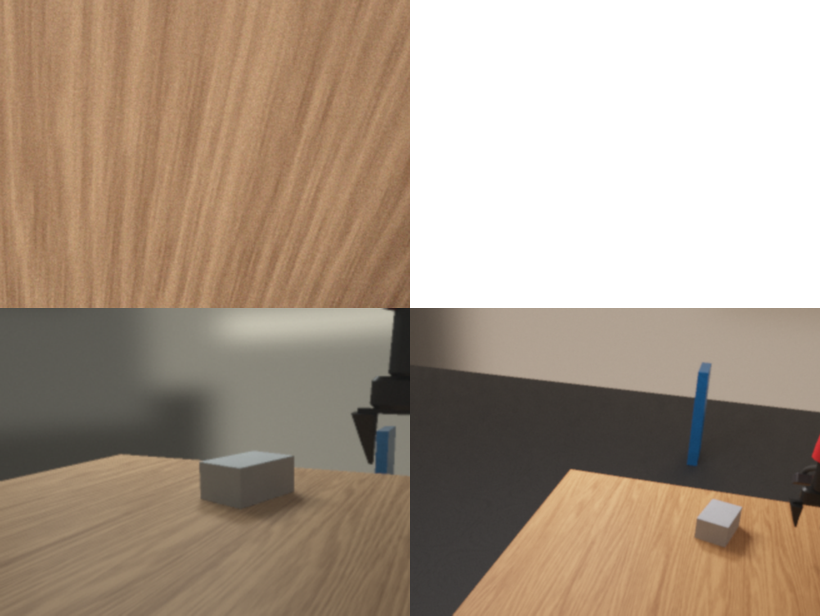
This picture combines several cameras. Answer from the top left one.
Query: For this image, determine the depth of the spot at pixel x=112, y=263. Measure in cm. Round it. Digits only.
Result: 17
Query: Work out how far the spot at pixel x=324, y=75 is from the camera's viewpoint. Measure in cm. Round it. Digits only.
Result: 14
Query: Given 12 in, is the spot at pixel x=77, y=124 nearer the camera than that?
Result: Yes
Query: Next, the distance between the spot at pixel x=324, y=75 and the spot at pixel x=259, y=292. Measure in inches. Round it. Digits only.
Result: 3
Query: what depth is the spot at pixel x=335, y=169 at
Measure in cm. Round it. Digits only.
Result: 15
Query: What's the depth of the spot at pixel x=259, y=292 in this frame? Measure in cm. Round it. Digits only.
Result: 18
